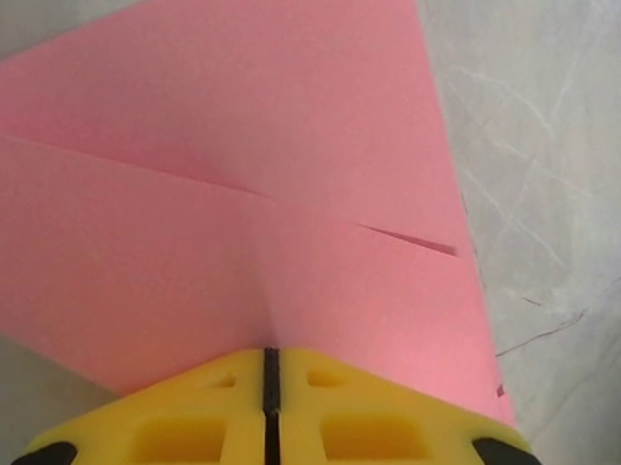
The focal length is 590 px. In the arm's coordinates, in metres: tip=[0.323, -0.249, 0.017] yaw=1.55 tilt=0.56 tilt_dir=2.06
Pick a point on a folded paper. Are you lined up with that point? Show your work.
Folded paper: pixel (214, 169)
Where the gripper would land: (267, 375)
Gap right in the image ≈ -0.009 m
Gap up in the image ≈ 0.035 m
Image right, in the arm's axes = (cos(yaw), sin(yaw)) = (cos(1.55), sin(1.55)) = (0.021, 1.000)
Image up, in the arm's axes = (-sin(yaw), cos(yaw)) = (-1.000, 0.021)
Move = gap right × image right + gap up × image up = -0.009 × (0.021, 1.000) + 0.035 × (-1.000, 0.021) = (-0.035, -0.008) m
New position = tip + move = (0.323, -0.249) + (-0.035, -0.008) = (0.288, -0.257) m
Distance to move = √((-0.035)² + (-0.008)²) = 0.036 m
Lined up (within 0.02 m)? 0.036 ≥ 0.02, so no
